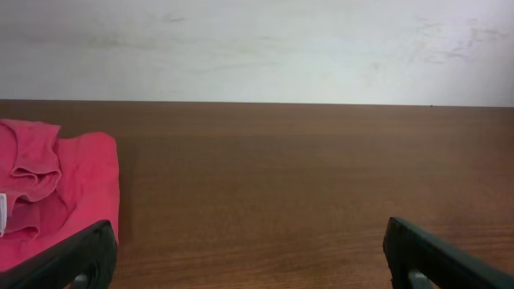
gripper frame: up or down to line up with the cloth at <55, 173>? down
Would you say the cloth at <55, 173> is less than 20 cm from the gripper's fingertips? no
